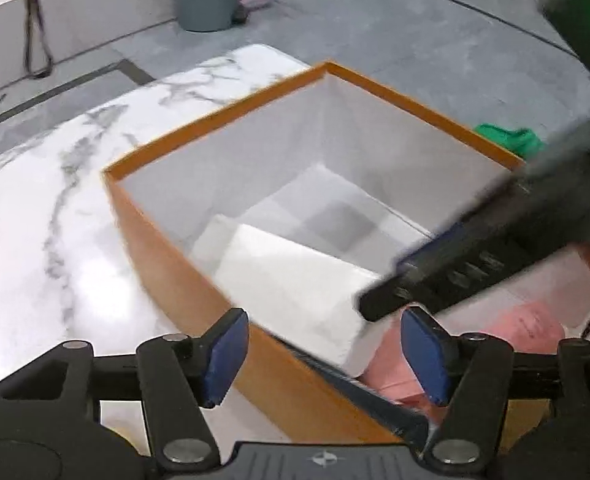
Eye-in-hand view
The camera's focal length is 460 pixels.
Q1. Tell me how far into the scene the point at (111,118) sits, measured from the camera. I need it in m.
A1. Looks like 0.508 metres.

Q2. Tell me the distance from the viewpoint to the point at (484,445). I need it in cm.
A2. The camera is 6.1 centimetres from the point at (484,445).

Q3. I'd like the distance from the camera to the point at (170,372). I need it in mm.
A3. I'd estimate 90 millimetres.

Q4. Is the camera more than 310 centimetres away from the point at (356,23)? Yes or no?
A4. no

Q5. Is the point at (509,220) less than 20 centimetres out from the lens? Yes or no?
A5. yes

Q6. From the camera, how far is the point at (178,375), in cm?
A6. Close to 8.8 centimetres.

